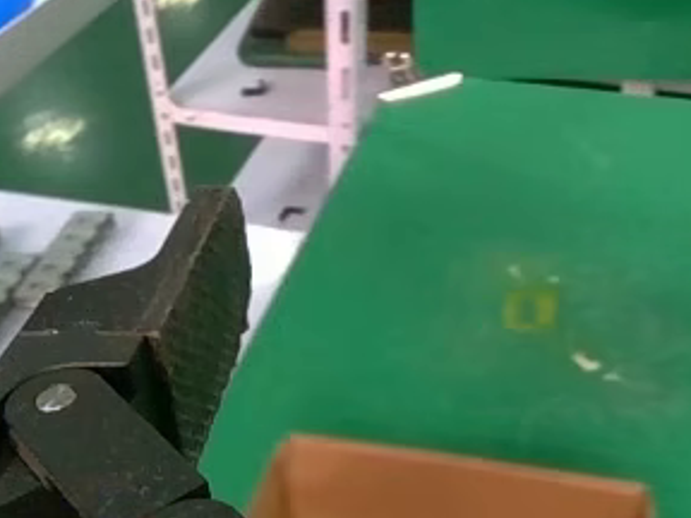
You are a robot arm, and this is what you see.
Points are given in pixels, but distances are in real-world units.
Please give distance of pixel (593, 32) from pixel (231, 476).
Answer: 102.1 cm
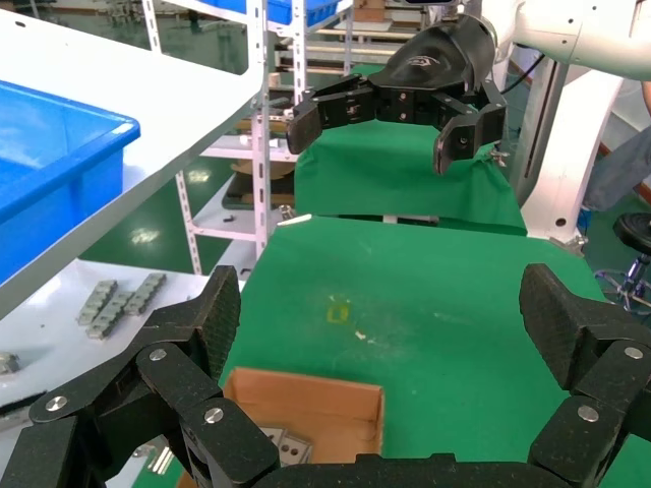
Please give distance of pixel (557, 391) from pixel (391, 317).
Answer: 25.5 cm
